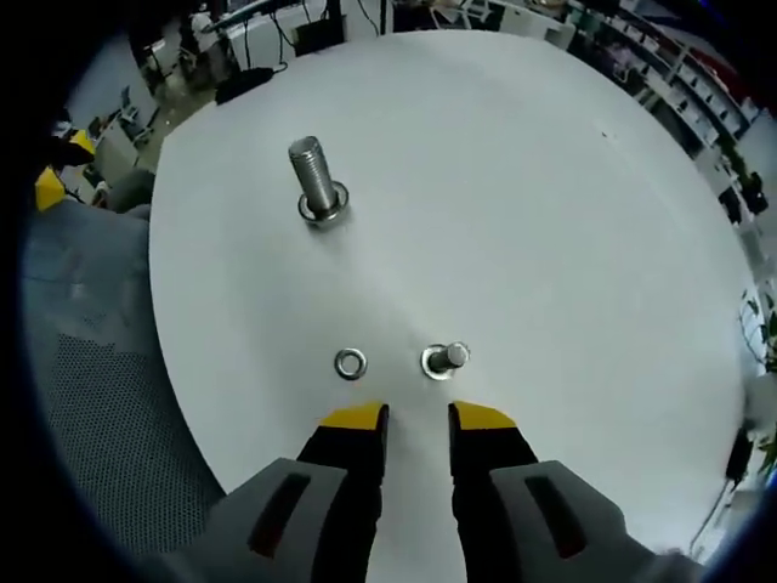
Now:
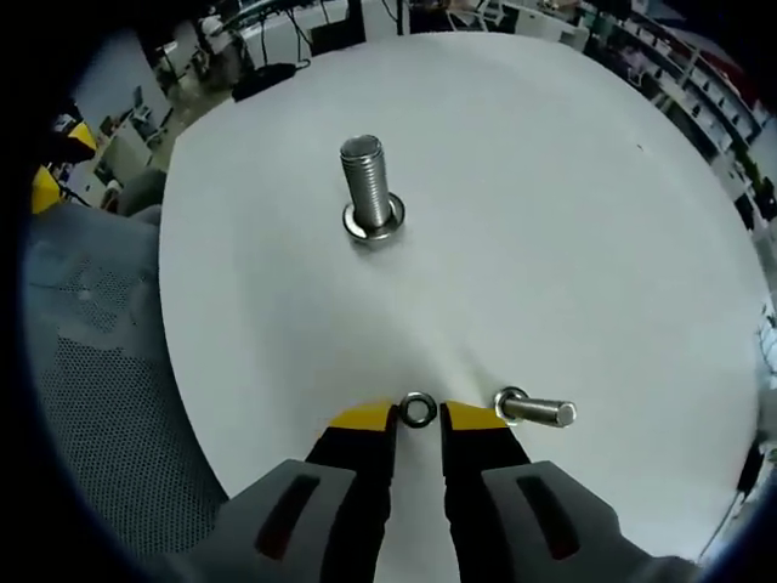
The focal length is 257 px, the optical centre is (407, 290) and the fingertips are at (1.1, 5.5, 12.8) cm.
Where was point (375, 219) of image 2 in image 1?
[322, 203]
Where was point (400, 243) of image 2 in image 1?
[346, 224]
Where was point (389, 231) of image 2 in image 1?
[335, 213]
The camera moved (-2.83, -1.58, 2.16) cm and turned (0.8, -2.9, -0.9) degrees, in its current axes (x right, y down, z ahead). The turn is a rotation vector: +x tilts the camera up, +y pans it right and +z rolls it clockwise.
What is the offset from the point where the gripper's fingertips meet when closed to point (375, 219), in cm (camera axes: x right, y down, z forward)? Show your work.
Match in image 1: (322, 203)
Lens distortion: too large to triangulate
Depth ≈ 13.3 cm
Right of the camera = (x - centre x) · depth / focal length = (375 - 407) · 13.3 / 257 = -1.7 cm
Down from the camera = (y - centre y) · depth / focal length = (219 - 290) · 13.3 / 257 = -3.7 cm
From the fingertips = (right, down, depth) - fingertips = (-1.7, -3.7, 13.3) - (1.1, 5.5, 12.8) = (-2.8, -9.2, 0.5) cm
Is that point where the fingertips would close? no
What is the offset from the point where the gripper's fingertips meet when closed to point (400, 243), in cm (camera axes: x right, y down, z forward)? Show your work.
Match in image 1: (346, 224)
Lens distortion: small
Without the rotation = (346, 224) rotated by (-0.8, 2.9, 0.9) degrees = (361, 228)
Shift in x = 361 - 400 = -39 px
Pixels from centre = 361 - 407 = -46 px
Depth = (focal length · move right - pixels from centre · move ahead) / shift = (257 · (-2.83) - (-46) · 2.16) / (-39) = (-727.31 - (-99.36)) / (-39) = -627.95 / (-39) = 16.1 cm
Right of the camera = (x - centre x) · depth / focal length = (400 - 407) · 16.1 / 257 = -0.4 cm
Down from the camera = (y - centre y) · depth / focal length = (243 - 290) · 16.1 / 257 = -2.9 cm
From the fingertips = (right, down, depth) - fingertips = (-0.4, -2.9, 16.1) - (1.1, 5.5, 12.8) = (-1.5, -8.4, 3.3) cm
Is that point where the fingertips would close? no
